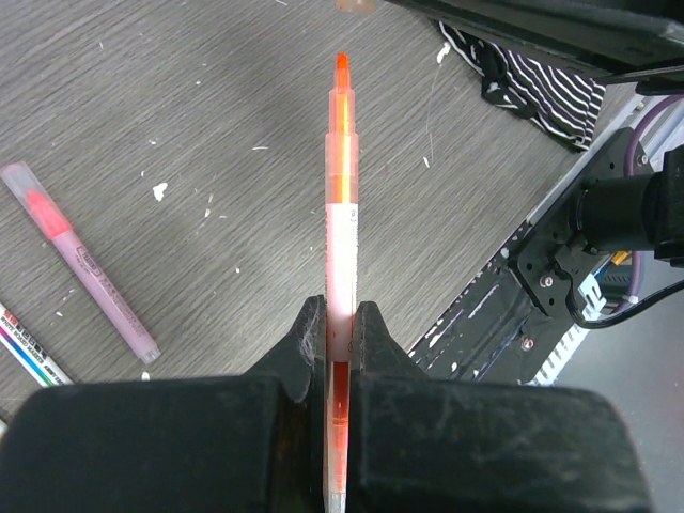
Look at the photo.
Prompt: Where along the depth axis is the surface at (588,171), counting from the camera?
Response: 37.8 centimeters.

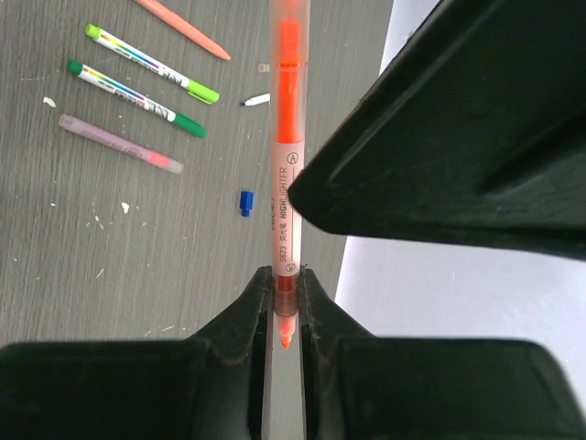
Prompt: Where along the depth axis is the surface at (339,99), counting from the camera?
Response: 62.7 centimeters.

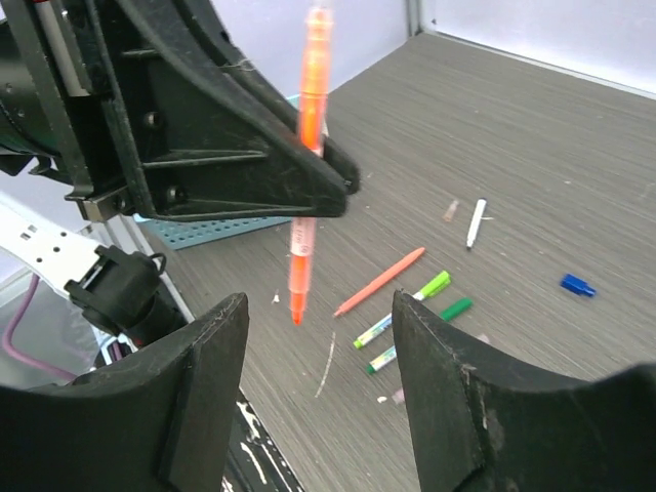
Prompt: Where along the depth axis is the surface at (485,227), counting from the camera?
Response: 51.9 centimeters.

